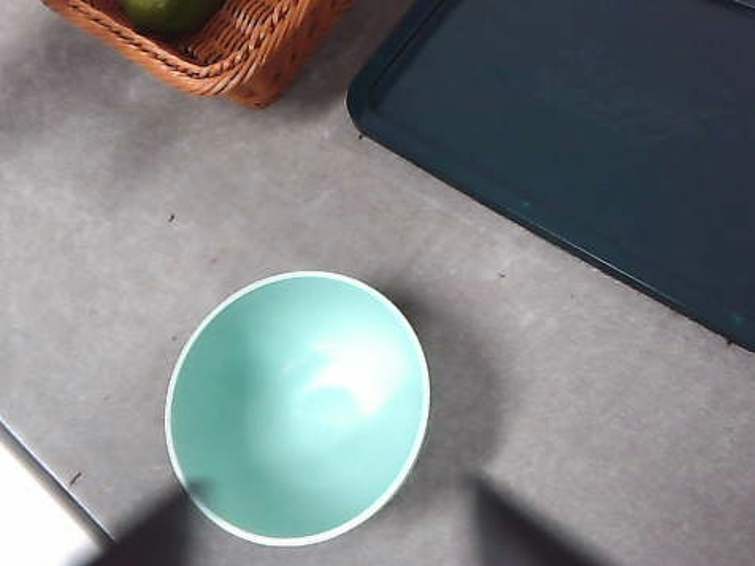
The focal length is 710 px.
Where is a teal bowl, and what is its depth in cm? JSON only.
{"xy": [297, 408], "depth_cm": 36.2}
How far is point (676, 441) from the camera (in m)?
0.309
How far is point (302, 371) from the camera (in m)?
0.364
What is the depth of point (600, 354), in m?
0.331
